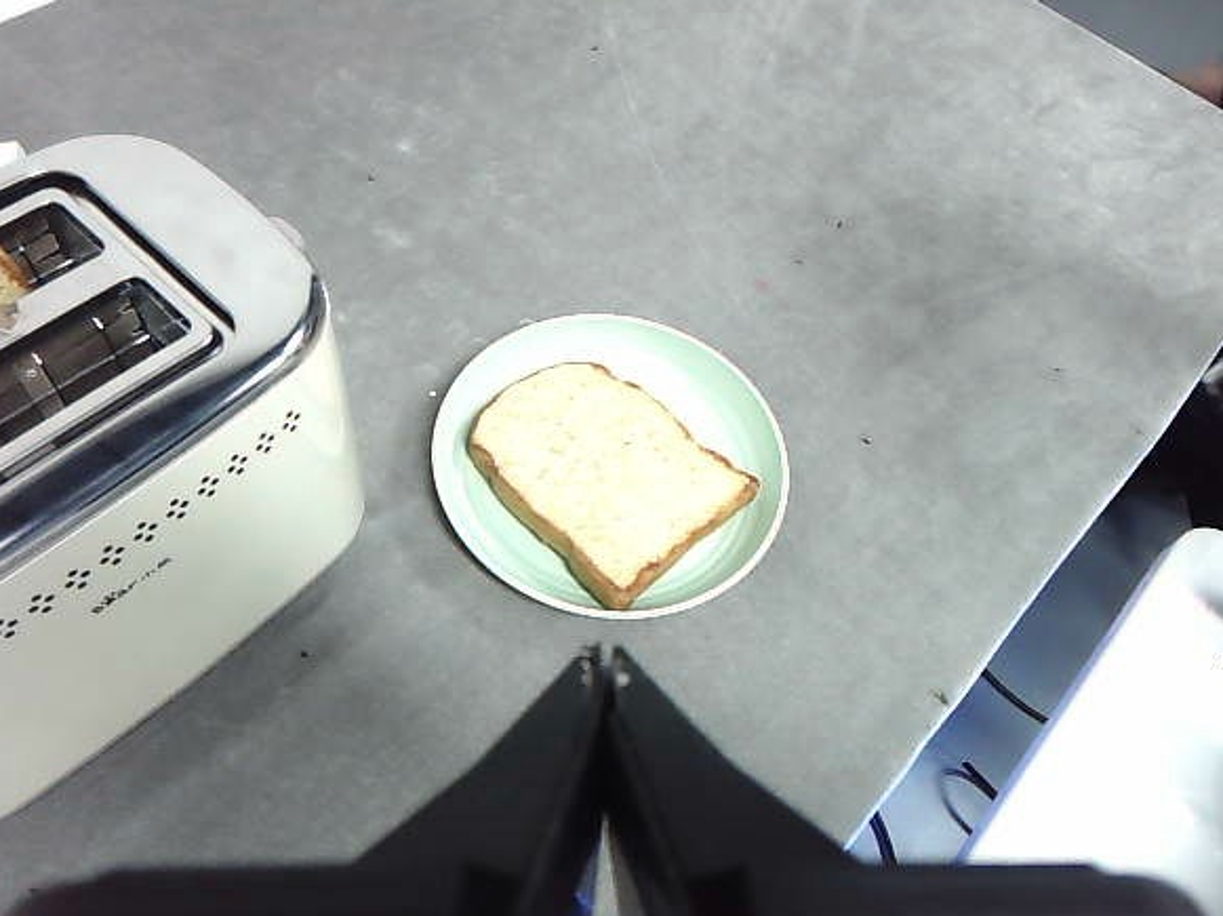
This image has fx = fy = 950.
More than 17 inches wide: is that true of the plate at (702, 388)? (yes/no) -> no
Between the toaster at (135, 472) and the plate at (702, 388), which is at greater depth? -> plate
